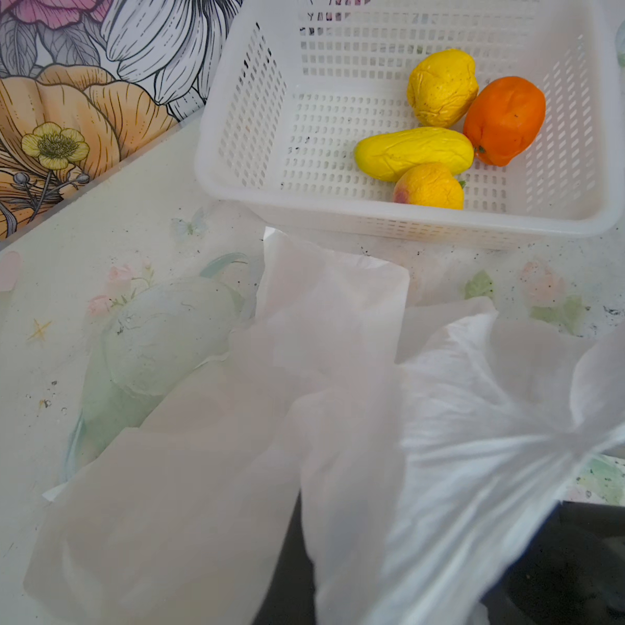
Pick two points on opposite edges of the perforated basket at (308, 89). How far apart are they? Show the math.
Real size ≈ 35.9 cm
Opposite edges: (201, 124), (622, 124)
Apparent size = 622 - 201 = 421 px
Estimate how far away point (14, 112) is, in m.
0.37
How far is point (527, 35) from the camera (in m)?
0.37
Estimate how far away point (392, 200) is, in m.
0.40
